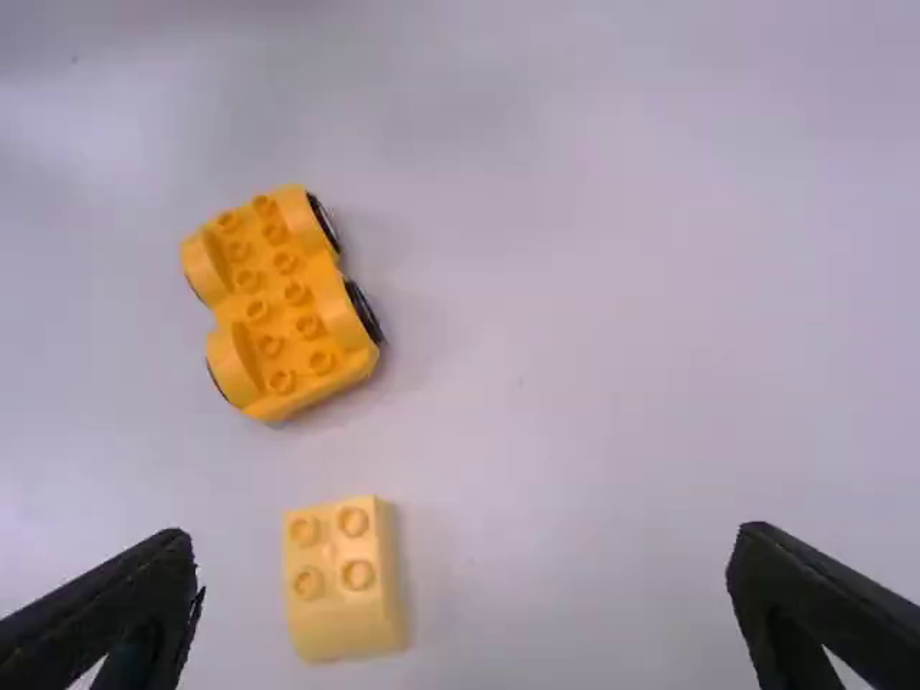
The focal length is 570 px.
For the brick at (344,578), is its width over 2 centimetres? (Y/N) Y
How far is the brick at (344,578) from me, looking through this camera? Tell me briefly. From where the picture was taken, the brick at (344,578) is about 17 centimetres away.
